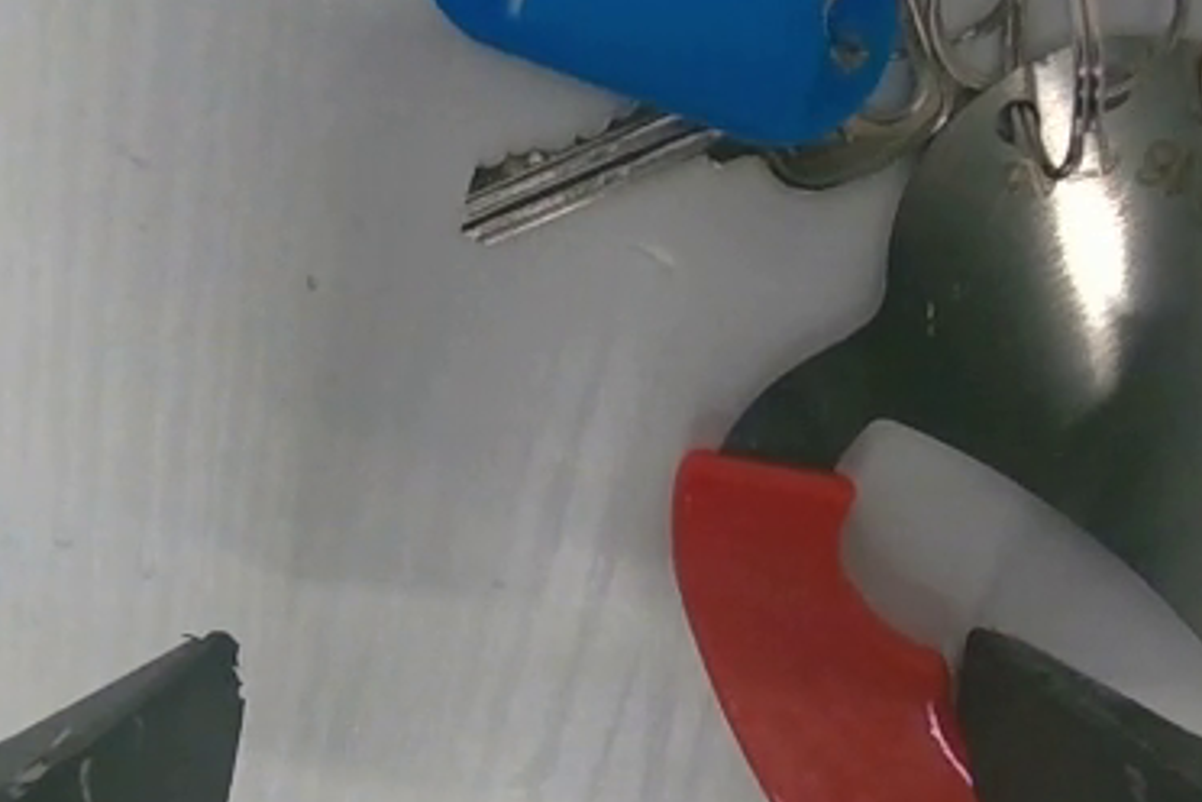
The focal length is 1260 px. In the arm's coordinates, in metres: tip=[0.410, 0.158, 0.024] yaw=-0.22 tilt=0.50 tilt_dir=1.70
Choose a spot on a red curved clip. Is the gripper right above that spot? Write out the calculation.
Red curved clip: pixel (838, 703)
Going straight down, the gripper lands at: (613, 622)
Gap right in the picture ≈ 0.029 m
Gap up in the picture ≈ -0.005 m
Picture right, in the arm's axes = (cos(yaw), sin(yaw)) = (cos(-0.22), sin(-0.22)) = (0.976, -0.218)
Picture up, in the arm's axes = (-sin(yaw), cos(yaw)) = (0.218, 0.976)
Move = gap right × picture right + gap up × picture up = 0.029 × (0.976, -0.218) + (-0.005) × (0.218, 0.976) = (0.027, -0.011) m
New position = tip + move = (0.410, 0.158) + (0.027, -0.011) = (0.437, 0.147) m
Length of the move = √(0.027² + (-0.011)²) = 0.029 m
Lined up (within 0.02 m)? 0.029 ≥ 0.02, so no
